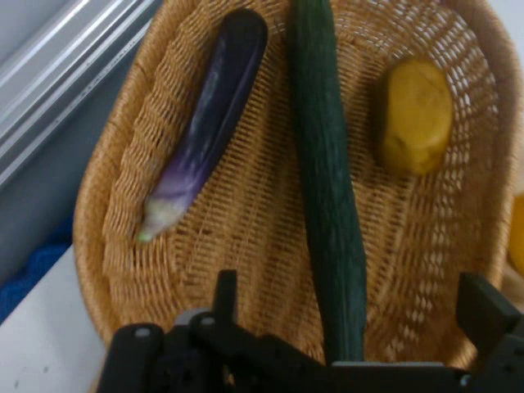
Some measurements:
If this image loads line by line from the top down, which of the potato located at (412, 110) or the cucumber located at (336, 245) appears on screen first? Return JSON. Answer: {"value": "the potato"}
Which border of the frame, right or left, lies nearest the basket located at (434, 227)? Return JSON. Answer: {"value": "right"}
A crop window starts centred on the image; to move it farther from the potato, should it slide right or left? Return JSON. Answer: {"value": "left"}
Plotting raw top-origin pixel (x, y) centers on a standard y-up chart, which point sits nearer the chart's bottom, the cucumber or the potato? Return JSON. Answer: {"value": "the potato"}
